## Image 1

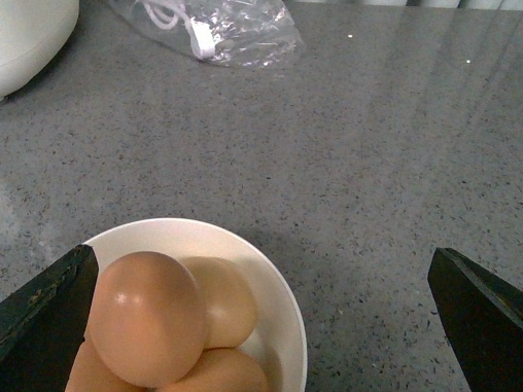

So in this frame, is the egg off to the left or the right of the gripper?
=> left
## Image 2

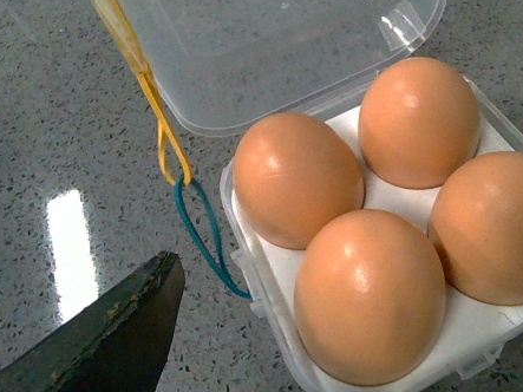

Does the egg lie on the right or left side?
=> right
